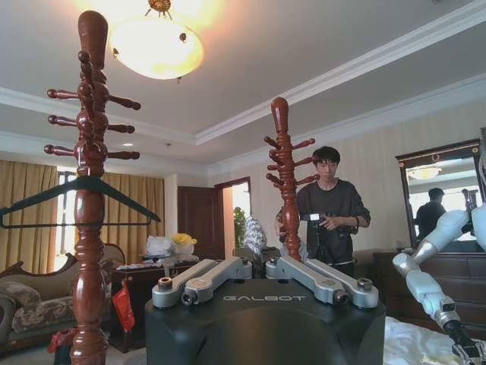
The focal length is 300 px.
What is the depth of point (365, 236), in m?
3.47
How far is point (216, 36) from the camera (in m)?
2.32
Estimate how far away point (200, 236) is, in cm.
526.5
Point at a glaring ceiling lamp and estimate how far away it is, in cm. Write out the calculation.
Location: (156, 47)
Endpoints: (134, 18), (180, 76)
Size in pixels = √((180 − 134)² + (76 − 18)²) = 74 px
True size ≈ 46.1 cm
Depth = focal length × true size / size in pixels = 300 × 46.1 / 74 = 186.9 cm
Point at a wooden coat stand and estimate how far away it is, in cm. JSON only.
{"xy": [281, 155], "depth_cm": 145.7}
